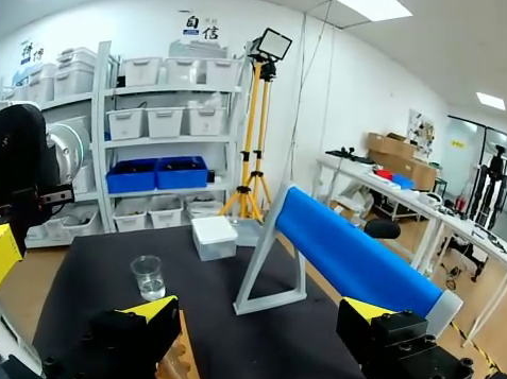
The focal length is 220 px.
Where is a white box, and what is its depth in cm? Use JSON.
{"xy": [215, 238], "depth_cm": 57.6}
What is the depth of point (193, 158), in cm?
211.9
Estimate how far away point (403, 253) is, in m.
2.09
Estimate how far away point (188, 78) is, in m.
1.43
